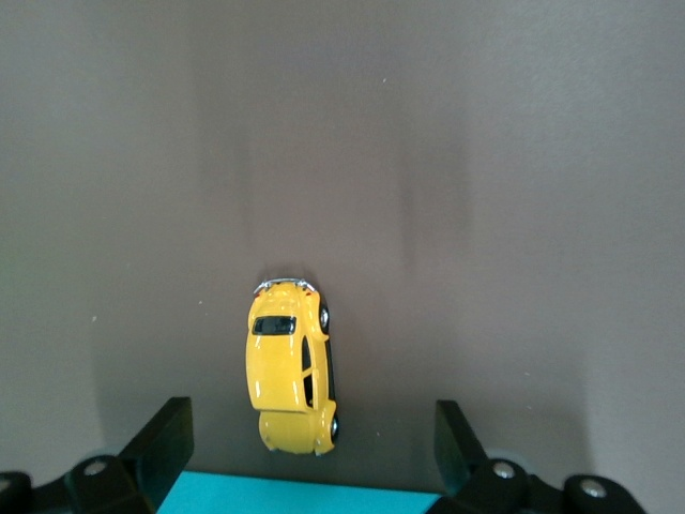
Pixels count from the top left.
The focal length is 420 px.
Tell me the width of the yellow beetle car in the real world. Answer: 5.0 cm
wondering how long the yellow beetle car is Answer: 10.2 cm
